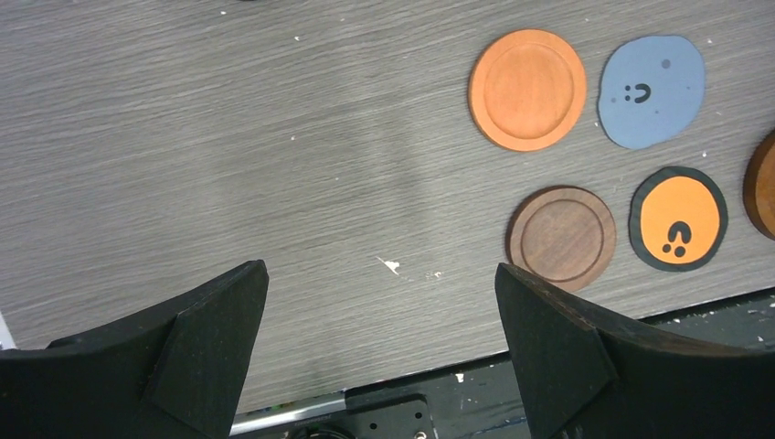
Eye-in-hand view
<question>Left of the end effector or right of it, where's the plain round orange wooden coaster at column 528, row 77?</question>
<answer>In this image, the plain round orange wooden coaster at column 528, row 77 sits on the gripper's right.</answer>
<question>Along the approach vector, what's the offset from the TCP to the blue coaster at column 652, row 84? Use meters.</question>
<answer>In the gripper's forward direction, the gap from the tips to the blue coaster at column 652, row 84 measures 0.194 meters.</answer>
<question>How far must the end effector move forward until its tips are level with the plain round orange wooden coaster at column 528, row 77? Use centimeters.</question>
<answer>The plain round orange wooden coaster at column 528, row 77 lies ahead of the gripper tips, along the gripper axis, by 19.1 centimeters.</answer>
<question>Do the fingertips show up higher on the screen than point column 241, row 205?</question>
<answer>No.</answer>
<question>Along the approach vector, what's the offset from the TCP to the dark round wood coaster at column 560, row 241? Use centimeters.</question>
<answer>The fingertips would draw even with the dark round wood coaster at column 560, row 241 after a forward move of 10.9 centimeters.</answer>
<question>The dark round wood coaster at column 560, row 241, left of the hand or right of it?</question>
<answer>Aligning the TCP with the dark round wood coaster at column 560, row 241 requires a shift to the right.</answer>
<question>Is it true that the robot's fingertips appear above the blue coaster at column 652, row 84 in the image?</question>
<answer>No.</answer>
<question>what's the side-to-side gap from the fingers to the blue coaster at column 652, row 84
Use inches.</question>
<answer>Taken left-right from the claw, the blue coaster at column 652, row 84 is located 8.3 inches to the right.</answer>
